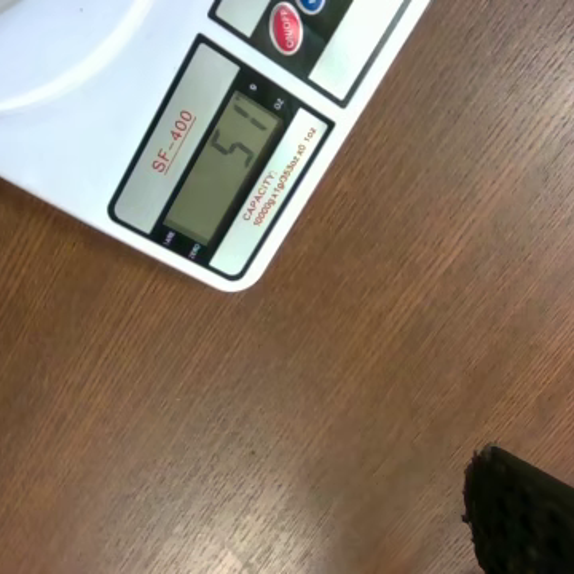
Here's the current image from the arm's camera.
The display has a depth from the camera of 18.0 cm.
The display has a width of 1.8 cm.
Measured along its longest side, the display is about 5.2 cm.
